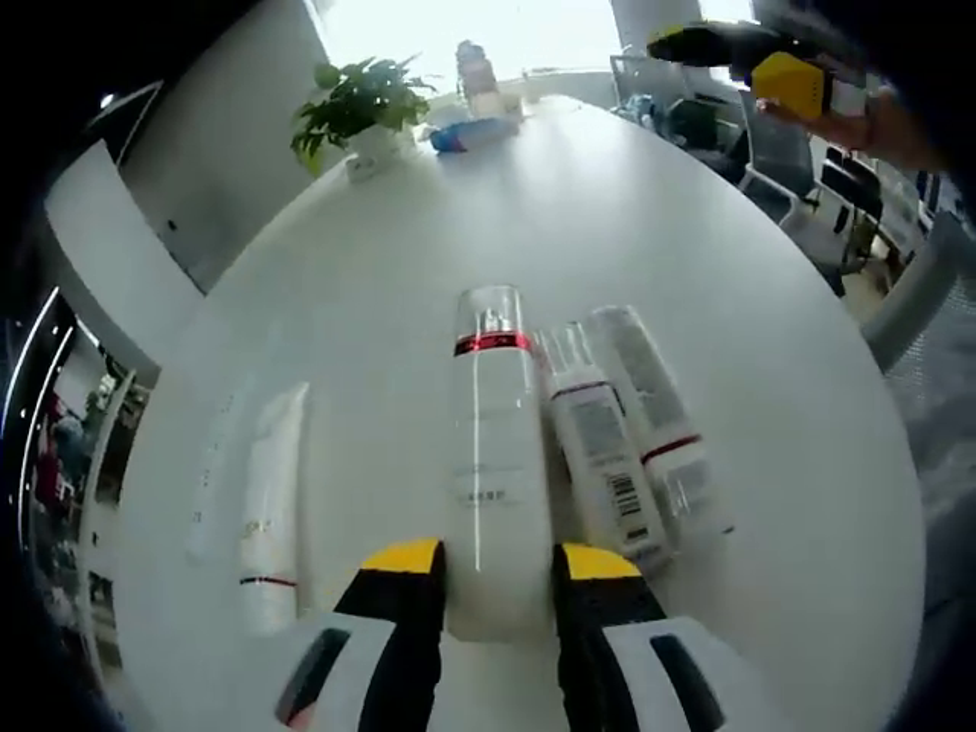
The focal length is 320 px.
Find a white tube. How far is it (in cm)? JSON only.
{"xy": [499, 532], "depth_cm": 9.4}
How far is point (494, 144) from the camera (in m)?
0.500
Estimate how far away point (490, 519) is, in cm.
9.7
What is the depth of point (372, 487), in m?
0.173
